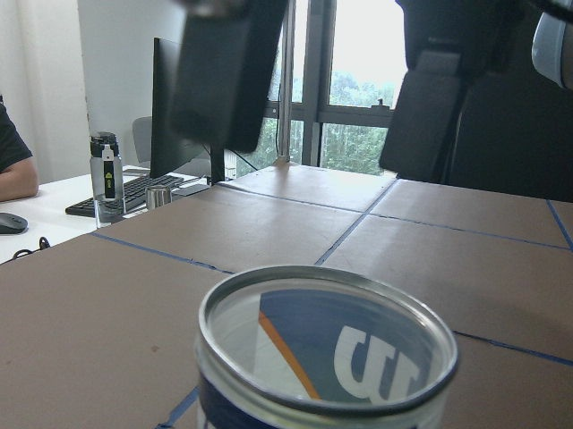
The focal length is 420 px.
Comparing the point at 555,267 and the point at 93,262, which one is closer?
the point at 93,262

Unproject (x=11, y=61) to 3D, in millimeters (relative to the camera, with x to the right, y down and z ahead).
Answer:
(-1421, -805, 2133)

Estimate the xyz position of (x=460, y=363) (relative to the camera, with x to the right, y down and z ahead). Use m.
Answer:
(0.185, 0.156, 0.443)

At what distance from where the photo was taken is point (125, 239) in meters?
0.719

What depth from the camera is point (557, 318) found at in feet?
1.771

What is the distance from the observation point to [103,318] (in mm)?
489

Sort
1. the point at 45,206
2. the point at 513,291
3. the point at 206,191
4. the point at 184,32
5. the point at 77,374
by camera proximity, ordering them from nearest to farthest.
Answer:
the point at 184,32
the point at 77,374
the point at 513,291
the point at 206,191
the point at 45,206

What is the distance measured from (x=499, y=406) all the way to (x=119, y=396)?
34.8cm

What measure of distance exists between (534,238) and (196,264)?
0.663 metres

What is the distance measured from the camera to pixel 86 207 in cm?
111.9

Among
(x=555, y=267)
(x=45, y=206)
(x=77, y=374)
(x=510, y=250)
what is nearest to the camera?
(x=77, y=374)

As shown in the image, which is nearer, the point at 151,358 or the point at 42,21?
the point at 151,358

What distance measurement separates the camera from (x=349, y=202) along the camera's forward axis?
3.323ft

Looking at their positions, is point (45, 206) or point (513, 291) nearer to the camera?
point (513, 291)

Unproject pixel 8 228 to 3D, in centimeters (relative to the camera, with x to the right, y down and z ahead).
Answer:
(-64.3, 2.6, 95.8)

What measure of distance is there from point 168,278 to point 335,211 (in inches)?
17.76

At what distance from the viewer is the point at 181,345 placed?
17.65 inches

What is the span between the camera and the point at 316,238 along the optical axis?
2.536ft

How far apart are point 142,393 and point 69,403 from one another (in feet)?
0.201

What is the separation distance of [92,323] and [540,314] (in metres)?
0.562

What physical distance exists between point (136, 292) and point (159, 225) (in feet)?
0.853

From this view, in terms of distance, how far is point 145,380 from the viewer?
1.297 feet

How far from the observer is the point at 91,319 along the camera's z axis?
486 millimetres
